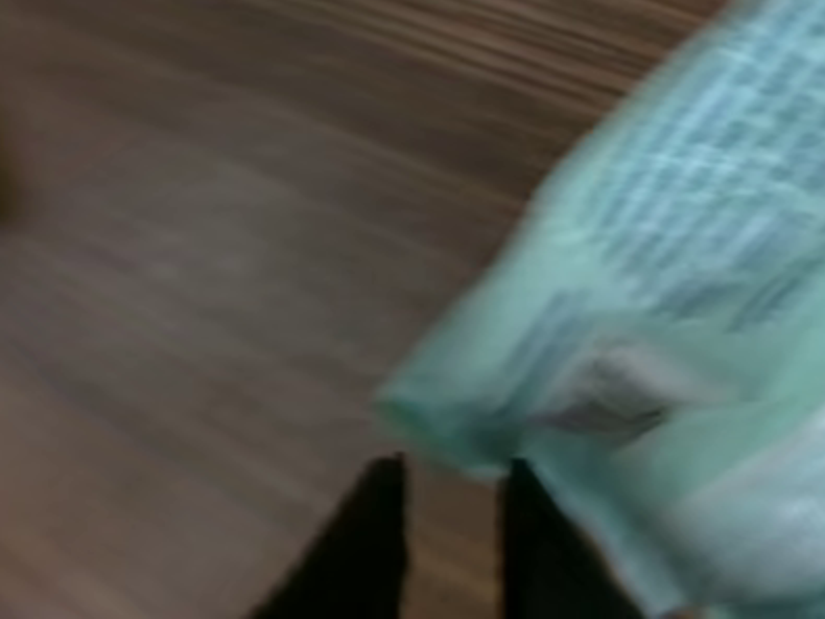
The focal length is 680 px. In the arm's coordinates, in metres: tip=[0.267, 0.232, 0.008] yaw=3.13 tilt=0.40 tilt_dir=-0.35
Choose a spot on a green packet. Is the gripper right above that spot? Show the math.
Green packet: pixel (782, 339)
Going straight down, the gripper lands at: (463, 470)
Offset right in the picture ≈ 0.038 m
Offset up in the picture ≈ 0.031 m
Picture right, in the arm's axes = (cos(yaw), sin(yaw)) = (cos(3.13), sin(3.13)) = (-1.000, 0.012)
Picture up, in the arm's axes = (-sin(yaw), cos(yaw)) = (-0.012, -1.000)
Move = offset right × picture right + offset up × picture up = 0.038 × (-1.000, 0.012) + 0.031 × (-0.012, -1.000) = (-0.038, -0.031) m
New position = tip + move = (0.267, 0.232) + (-0.038, -0.031) = (0.229, 0.201) m
Length of the move = √((-0.038)² + (-0.031)²) = 0.049 m
Lined up (within 0.02 m)? 0.049 ≥ 0.02, so no
